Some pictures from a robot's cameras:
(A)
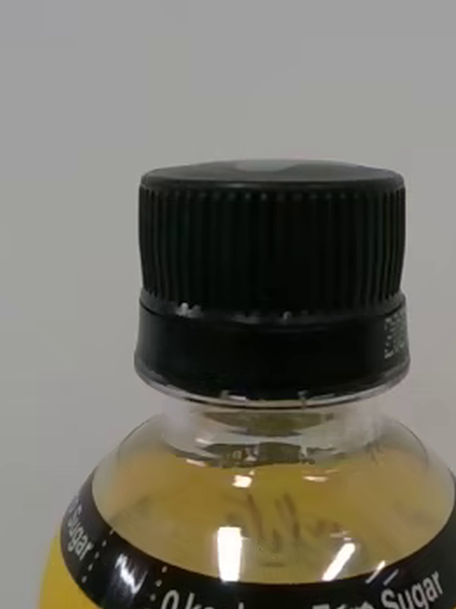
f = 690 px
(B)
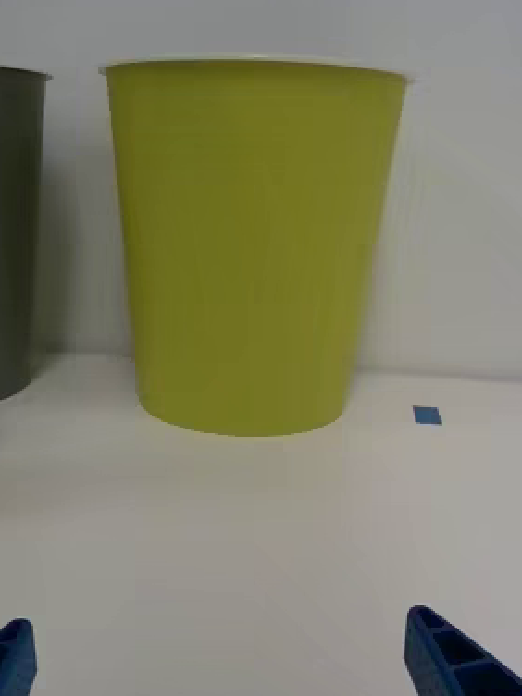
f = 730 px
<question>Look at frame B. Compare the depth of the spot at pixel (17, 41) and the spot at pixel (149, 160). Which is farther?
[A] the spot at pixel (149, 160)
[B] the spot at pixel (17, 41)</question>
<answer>B</answer>
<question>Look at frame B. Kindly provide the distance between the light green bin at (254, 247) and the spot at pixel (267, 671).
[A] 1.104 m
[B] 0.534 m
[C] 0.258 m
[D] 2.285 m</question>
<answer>C</answer>
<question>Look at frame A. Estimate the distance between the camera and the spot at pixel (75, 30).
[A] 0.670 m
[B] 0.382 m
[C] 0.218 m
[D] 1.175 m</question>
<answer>C</answer>
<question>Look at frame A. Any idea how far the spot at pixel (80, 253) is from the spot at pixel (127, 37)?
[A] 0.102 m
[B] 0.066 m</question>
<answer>B</answer>
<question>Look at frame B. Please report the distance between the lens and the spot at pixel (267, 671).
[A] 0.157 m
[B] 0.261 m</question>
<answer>B</answer>
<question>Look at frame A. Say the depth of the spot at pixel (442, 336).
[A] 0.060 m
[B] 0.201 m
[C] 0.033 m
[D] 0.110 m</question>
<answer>B</answer>
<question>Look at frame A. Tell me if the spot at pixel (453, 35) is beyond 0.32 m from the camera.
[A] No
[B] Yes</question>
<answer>A</answer>
